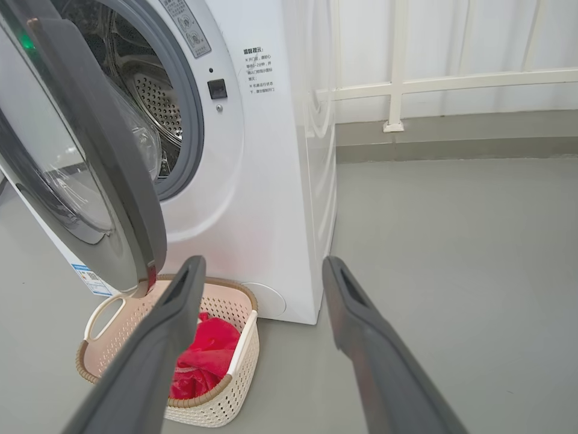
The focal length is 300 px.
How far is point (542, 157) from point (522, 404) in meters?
0.867

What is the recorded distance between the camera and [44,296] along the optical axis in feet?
2.409

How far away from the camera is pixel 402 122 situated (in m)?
1.198

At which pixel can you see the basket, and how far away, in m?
(237, 386), 0.400 m

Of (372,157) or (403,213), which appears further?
(372,157)

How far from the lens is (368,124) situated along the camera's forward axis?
1.194 metres

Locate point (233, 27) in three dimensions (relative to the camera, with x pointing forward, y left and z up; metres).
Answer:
(0.294, 0.057, 0.195)

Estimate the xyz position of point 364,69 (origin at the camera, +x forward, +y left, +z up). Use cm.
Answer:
(109.3, -26.8, 53.4)

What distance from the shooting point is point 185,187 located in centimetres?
45.7

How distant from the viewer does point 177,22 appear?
1.028ft

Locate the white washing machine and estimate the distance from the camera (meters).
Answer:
(267, 181), 0.392 meters

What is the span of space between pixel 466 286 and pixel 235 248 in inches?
18.69

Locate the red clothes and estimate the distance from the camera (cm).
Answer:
[207,355], 40.8 cm

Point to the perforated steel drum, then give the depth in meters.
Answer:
(153, 96), 0.684 meters

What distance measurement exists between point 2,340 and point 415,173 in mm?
1268

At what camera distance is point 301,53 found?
13.75 inches

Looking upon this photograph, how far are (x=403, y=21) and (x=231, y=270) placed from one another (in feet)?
3.101

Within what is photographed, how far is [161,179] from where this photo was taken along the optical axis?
466 mm

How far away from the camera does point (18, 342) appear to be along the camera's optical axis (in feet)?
2.035

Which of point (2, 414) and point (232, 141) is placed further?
point (2, 414)

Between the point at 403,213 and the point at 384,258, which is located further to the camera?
the point at 403,213

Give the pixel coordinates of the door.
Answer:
(109,169)
